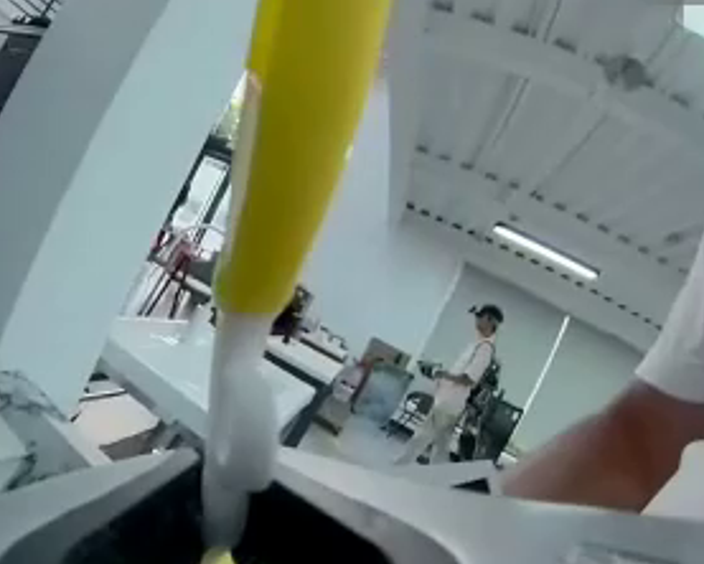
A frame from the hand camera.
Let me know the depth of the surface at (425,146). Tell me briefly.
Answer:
It's 380.2 cm away.
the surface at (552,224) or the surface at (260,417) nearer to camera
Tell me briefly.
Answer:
the surface at (260,417)
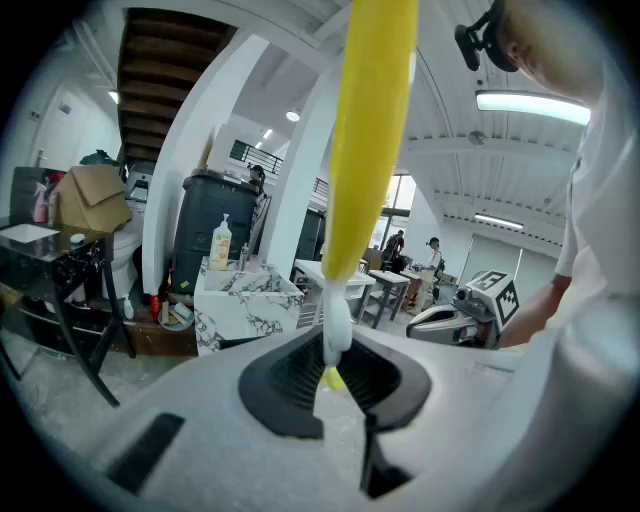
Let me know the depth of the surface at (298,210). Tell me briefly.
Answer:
It's 105.6 cm away.
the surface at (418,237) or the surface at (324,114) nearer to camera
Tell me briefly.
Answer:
the surface at (324,114)
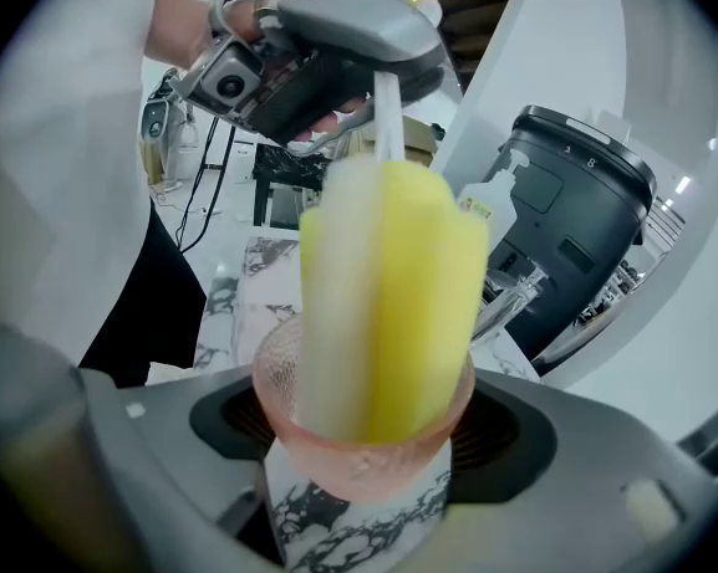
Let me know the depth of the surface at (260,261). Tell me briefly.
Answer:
It's 25.2 cm away.
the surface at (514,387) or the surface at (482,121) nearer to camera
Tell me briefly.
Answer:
the surface at (514,387)
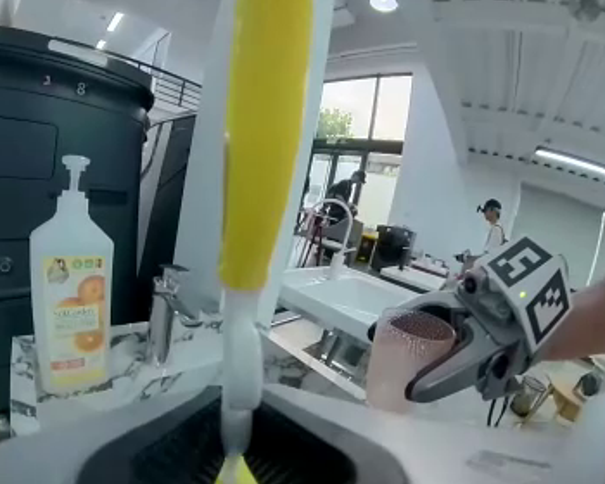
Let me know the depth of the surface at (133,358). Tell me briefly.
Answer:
It's 34.2 cm away.
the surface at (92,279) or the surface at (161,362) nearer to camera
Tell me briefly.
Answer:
the surface at (92,279)
